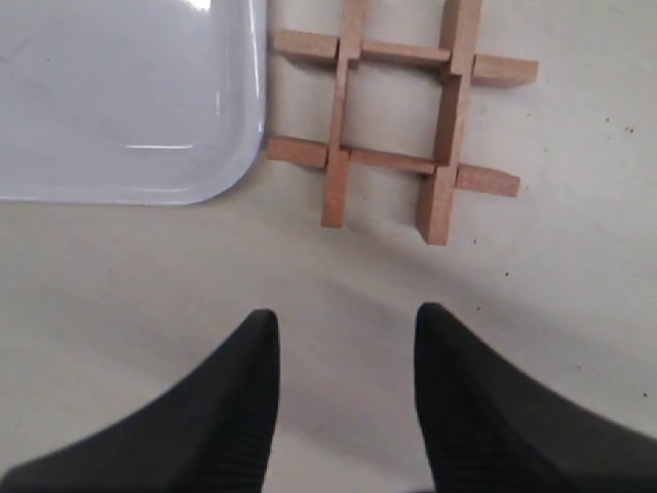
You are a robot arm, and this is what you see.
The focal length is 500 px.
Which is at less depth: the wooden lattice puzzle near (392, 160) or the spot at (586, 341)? The wooden lattice puzzle near (392, 160)
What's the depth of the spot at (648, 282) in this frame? 17.7 centimetres
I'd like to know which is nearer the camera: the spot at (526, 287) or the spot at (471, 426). The spot at (471, 426)
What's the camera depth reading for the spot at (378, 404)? 19.3 centimetres
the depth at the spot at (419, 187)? 17.6 centimetres
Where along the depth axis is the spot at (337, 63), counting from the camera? 15.5 centimetres
